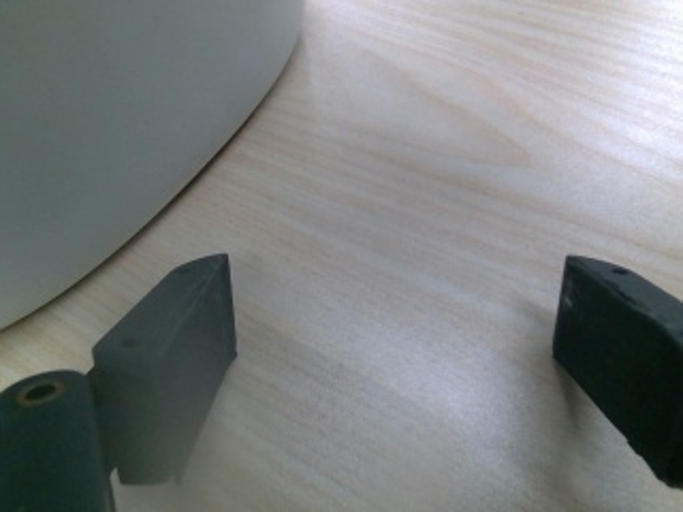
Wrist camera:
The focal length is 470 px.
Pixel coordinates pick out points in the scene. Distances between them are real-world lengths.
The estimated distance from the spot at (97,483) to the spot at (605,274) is 8 cm.
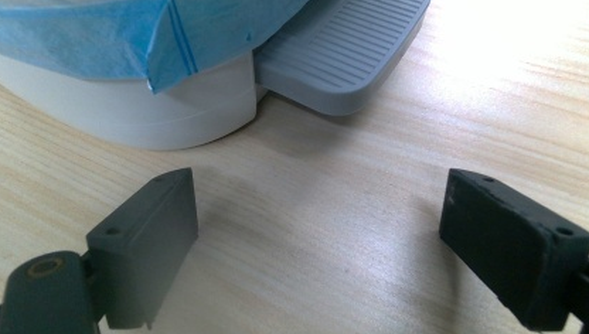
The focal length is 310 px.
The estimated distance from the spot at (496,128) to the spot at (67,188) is 22 cm.
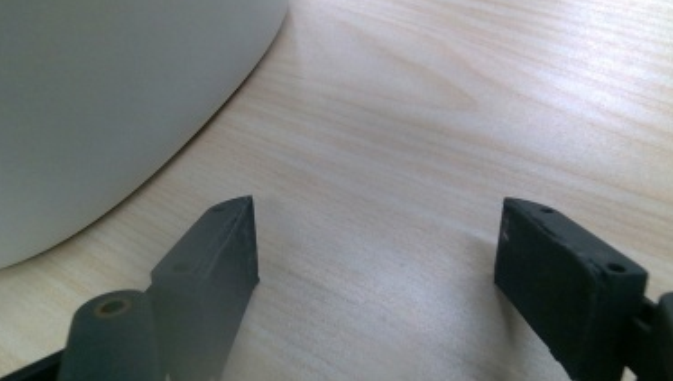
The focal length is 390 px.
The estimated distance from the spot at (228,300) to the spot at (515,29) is 17 cm.
